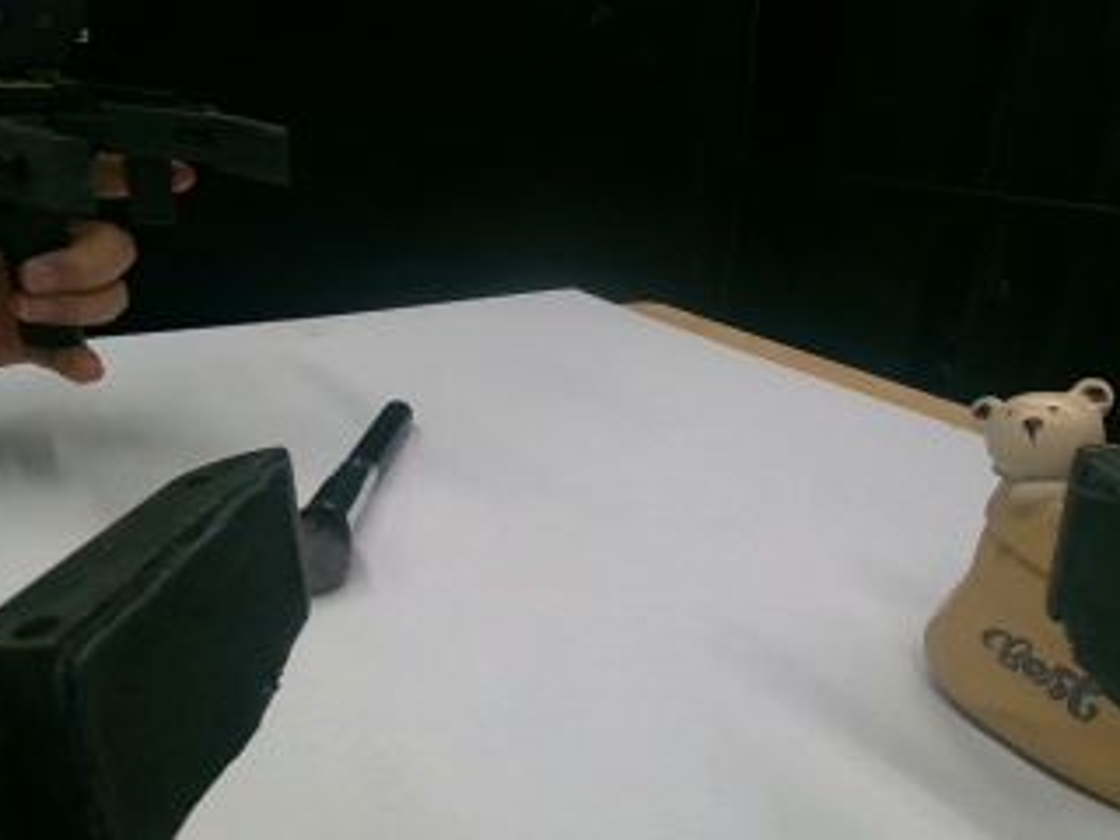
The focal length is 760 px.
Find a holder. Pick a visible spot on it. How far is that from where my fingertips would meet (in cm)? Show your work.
Where the fingertips would meet: pixel (664, 464), depth ≈ 11.2 cm
Holder: pixel (1058, 684), depth ≈ 20.3 cm
Forward = object depth - fingertip depth = 20.3 - 11.2 = 9.1 cm
Right of the fingertips ≈ 11.3 cm
Down from the fingertips ≈ 6.5 cm
Straight-line distance = √(forward² + right² + down²) = √(9.1² + 11.3² + 6.5²) = 15.9 cm
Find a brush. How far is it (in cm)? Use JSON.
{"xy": [351, 491], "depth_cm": 31.5}
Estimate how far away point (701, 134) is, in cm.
153.0
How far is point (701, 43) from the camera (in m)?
1.47
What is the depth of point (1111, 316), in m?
1.82
